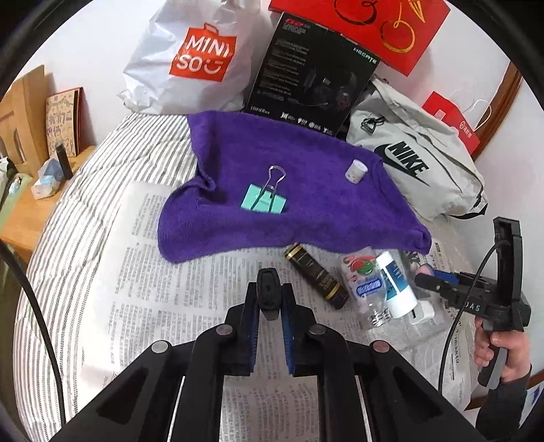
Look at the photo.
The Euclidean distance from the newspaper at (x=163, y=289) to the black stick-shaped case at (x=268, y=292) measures 9.4 cm.
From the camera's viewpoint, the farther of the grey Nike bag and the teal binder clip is the grey Nike bag.
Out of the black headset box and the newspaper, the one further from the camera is the black headset box.
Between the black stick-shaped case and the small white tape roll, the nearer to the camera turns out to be the black stick-shaped case.
